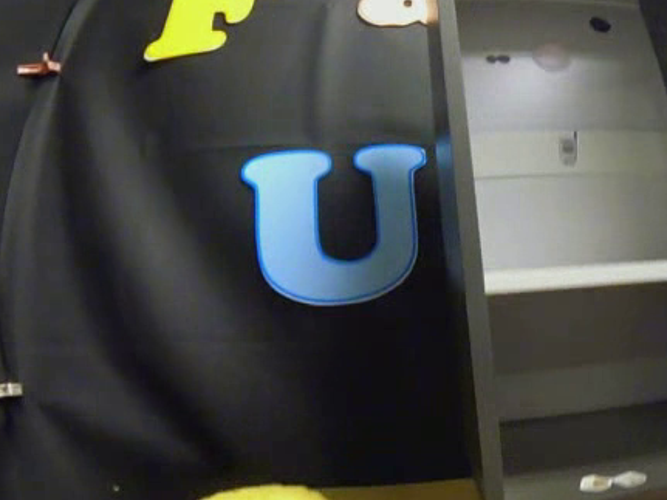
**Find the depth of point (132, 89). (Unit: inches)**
roughly 36.5 inches

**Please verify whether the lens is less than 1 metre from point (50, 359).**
yes

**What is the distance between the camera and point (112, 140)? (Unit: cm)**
roughly 89.0 centimetres

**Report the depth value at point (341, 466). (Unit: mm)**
roughly 757 millimetres

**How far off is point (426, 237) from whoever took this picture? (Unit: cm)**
roughly 81.4 centimetres

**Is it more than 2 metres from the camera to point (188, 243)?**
no

